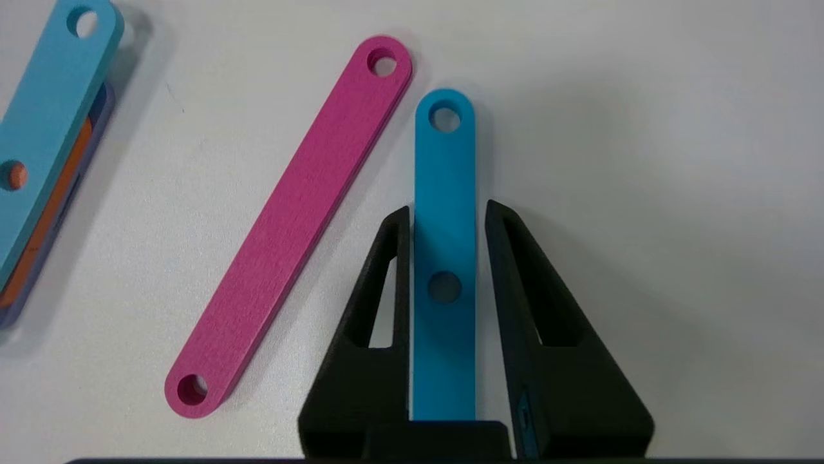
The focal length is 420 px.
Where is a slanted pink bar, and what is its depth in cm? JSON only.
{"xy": [290, 225], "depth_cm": 12.4}
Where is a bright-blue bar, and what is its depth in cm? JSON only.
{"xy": [444, 167], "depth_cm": 12.3}
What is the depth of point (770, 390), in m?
0.12
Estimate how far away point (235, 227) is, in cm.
13.2
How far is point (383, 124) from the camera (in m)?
0.13
